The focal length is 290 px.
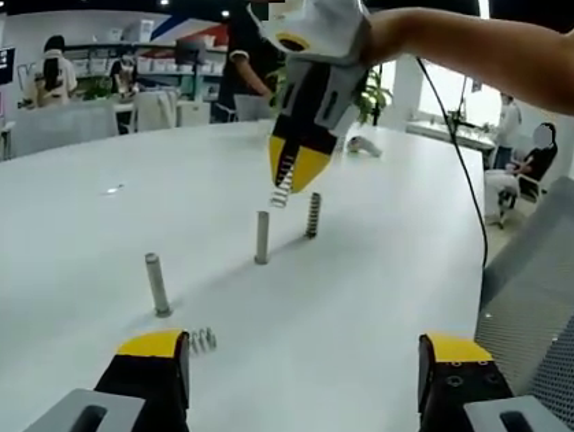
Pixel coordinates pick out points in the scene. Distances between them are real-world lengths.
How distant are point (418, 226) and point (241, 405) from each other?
0.381m

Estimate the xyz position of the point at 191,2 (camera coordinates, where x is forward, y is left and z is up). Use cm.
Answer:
(393.5, 181.6, 375.3)

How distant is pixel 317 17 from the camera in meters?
0.173

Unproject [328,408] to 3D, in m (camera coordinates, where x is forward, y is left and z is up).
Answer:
(0.161, -0.024, -0.128)

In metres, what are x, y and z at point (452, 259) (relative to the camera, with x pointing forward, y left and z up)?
(0.343, -0.222, -0.062)

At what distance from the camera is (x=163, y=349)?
9.0 centimetres

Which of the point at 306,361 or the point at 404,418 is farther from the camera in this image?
the point at 306,361

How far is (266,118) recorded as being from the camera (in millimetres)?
1492

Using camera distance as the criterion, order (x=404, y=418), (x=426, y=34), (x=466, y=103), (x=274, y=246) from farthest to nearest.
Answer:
(x=466, y=103), (x=274, y=246), (x=426, y=34), (x=404, y=418)

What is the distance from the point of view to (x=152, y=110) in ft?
8.556

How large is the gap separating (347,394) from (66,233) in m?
0.391

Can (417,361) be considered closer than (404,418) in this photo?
No

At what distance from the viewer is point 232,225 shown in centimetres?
39.3

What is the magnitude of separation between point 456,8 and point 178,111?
4259 millimetres

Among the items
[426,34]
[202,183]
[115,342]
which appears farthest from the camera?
[202,183]

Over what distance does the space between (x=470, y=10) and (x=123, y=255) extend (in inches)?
195.65

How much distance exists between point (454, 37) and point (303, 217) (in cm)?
31.7

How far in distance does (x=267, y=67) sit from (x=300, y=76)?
1.349 meters

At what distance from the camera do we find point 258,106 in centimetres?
147.4

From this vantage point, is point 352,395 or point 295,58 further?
point 295,58

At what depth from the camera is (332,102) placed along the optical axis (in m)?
0.234

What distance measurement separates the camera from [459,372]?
0.072m

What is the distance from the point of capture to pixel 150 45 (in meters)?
4.076
